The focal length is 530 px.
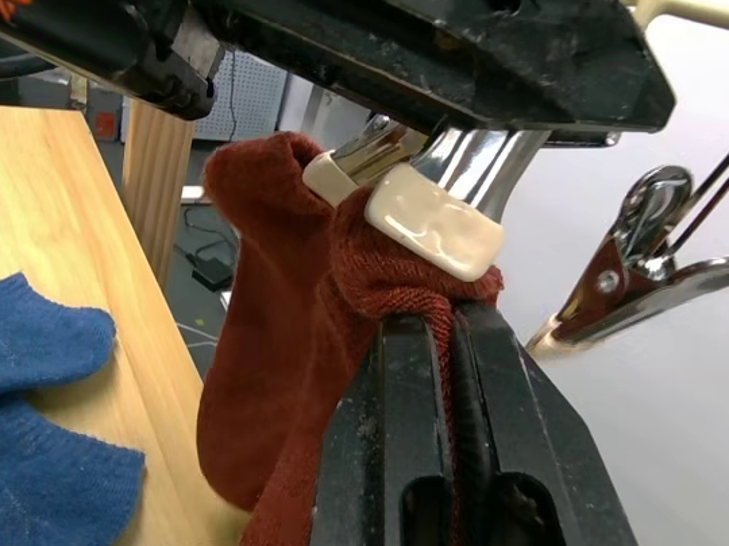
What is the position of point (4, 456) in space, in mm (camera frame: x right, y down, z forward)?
(-165, 84, 248)

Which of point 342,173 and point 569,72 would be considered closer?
point 569,72

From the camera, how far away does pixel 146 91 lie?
0.095 m

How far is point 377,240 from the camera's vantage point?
0.276 ft

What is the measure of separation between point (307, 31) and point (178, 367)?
0.287m

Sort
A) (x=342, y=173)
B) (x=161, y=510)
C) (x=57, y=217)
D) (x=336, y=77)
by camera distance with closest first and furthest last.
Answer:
(x=336, y=77)
(x=342, y=173)
(x=161, y=510)
(x=57, y=217)

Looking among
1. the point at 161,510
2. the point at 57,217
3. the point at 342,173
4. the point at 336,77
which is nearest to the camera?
the point at 336,77

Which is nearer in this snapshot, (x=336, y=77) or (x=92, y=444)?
(x=336, y=77)

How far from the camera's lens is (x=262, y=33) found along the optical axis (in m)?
0.092

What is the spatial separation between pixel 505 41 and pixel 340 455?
0.211 ft

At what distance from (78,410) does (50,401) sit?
0.049 feet

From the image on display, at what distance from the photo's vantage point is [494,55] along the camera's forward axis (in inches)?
3.11

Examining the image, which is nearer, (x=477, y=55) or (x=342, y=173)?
(x=477, y=55)

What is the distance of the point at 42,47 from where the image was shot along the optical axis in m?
0.081

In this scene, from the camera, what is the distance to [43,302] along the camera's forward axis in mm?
318

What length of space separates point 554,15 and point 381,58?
0.028 metres

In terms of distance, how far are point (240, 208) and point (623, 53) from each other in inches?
4.07

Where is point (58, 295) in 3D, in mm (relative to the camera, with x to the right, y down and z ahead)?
(-196, 15, 342)

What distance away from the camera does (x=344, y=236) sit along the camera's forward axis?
0.087m

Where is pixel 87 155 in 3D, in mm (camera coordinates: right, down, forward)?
(-253, -107, 482)

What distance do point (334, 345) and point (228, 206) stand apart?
0.225 ft

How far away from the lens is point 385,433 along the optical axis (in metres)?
0.064

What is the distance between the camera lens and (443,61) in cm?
8.2
